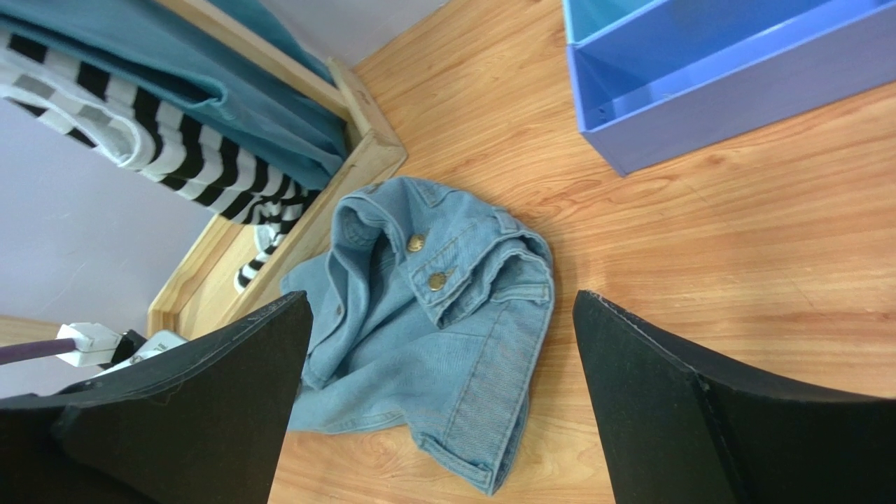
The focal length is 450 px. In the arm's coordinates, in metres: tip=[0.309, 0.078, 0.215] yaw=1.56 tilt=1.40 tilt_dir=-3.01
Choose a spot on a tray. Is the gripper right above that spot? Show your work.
Tray: pixel (726, 105)
Going straight down, the gripper lands at: (643, 387)
Gap right in the picture ≈ 0.093 m
Gap up in the picture ≈ 0.147 m
Picture right, in the arm's axes = (cos(yaw), sin(yaw)) = (cos(1.56), sin(1.56)) = (0.011, 1.000)
Picture up, in the arm's axes = (-sin(yaw), cos(yaw)) = (-1.000, 0.011)
Move = gap right × picture right + gap up × picture up = 0.093 × (0.011, 1.000) + 0.147 × (-1.000, 0.011) = (-0.146, 0.095) m
Target = tip + move = (0.309, 0.078) + (-0.146, 0.095) = (0.163, 0.173) m
Length of the move = √((-0.146)² + 0.095²) = 0.174 m
Lined up (within 0.02 m)? 0.174 ≥ 0.02, so no
